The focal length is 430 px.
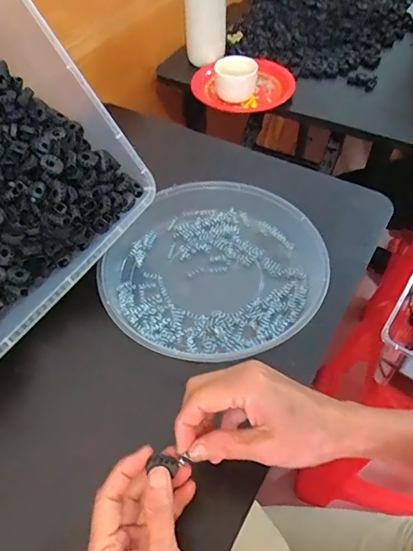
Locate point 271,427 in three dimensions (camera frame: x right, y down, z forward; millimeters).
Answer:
(43, 100, 283)

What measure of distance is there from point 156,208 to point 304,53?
0.470 m

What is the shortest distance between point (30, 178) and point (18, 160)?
2.0cm

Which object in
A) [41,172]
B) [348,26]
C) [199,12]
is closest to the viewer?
[41,172]

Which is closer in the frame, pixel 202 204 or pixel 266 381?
pixel 266 381

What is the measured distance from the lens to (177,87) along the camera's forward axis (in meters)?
0.781

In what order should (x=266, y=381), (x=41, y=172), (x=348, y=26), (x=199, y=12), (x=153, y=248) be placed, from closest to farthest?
(x=266, y=381) < (x=41, y=172) < (x=153, y=248) < (x=199, y=12) < (x=348, y=26)

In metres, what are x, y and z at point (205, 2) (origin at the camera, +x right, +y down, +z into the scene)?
(-0.001, -0.453, 0.711)

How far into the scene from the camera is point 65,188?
425 mm

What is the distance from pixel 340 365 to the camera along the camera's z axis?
43.98 inches

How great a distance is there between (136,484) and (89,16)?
762 millimetres

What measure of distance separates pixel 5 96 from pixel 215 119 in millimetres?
472

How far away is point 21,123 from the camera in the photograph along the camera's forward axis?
1.443 feet

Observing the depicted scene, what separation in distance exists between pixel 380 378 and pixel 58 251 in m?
0.538

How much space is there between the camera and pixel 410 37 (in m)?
0.857

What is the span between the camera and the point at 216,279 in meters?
0.477

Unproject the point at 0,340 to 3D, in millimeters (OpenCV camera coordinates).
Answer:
(-179, 56, 372)

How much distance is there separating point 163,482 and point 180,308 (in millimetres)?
192

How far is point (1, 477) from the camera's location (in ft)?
1.487

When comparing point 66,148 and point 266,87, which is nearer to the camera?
point 66,148

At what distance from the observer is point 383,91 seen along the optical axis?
81.4 centimetres

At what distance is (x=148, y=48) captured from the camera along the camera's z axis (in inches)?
30.72

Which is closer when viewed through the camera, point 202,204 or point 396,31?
point 202,204
